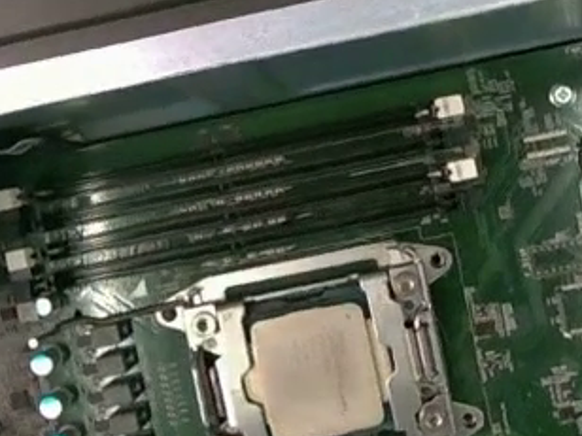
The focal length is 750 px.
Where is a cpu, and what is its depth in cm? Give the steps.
Pixel: (316, 370)
Endpoints: (245, 387), (377, 363)
Size in pixels = sqrt((377 - 245)^2 + (387 - 363)^2) = 134 px
Actual size: about 4.5 cm
Depth = focal length * actual size / size in pixels = 750 * 4.5 / 134 = 25.2 cm
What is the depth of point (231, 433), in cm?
25.6
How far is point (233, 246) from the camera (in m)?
0.257
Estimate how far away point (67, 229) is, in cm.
25.7
